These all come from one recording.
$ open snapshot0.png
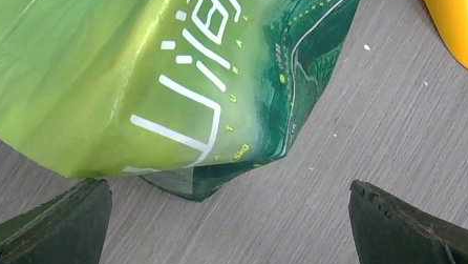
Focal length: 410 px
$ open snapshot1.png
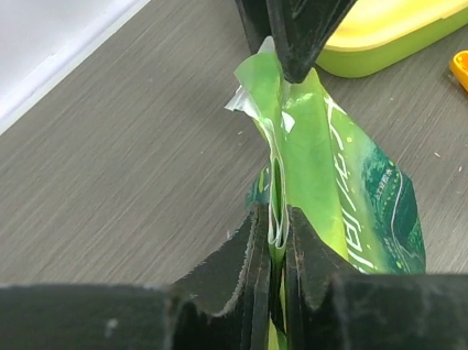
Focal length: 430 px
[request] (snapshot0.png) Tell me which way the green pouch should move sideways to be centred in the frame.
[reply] right
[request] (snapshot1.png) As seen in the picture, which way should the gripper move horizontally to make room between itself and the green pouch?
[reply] left
